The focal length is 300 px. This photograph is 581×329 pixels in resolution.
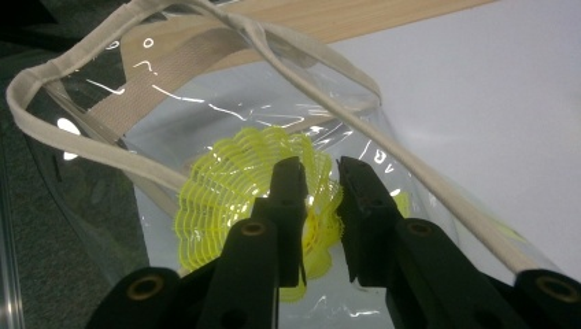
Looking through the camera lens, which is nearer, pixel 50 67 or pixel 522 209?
pixel 50 67

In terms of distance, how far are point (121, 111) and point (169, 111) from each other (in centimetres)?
8.3

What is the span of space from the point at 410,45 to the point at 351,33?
2.59 inches

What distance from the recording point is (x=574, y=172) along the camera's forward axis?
29.1 centimetres

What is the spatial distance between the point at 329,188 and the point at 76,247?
3.565ft

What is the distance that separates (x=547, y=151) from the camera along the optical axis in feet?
0.97

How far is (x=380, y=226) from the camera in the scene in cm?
7.7

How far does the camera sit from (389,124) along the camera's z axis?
298 millimetres

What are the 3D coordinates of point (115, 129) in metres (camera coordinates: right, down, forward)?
(-0.123, -0.024, 0.208)

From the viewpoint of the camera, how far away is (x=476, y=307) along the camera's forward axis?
4.9 centimetres

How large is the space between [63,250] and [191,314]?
111.7 cm

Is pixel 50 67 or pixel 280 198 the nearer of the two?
pixel 280 198

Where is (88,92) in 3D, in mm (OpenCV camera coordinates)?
(-138, -49, 202)

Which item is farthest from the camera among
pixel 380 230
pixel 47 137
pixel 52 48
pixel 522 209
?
pixel 52 48

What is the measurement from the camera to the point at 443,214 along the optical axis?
10.82 inches

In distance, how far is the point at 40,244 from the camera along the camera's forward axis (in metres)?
0.92

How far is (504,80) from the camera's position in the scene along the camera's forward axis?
315mm

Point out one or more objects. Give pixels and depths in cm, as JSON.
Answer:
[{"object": "yellow shuttlecock", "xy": [233, 181], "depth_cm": 16.2}]
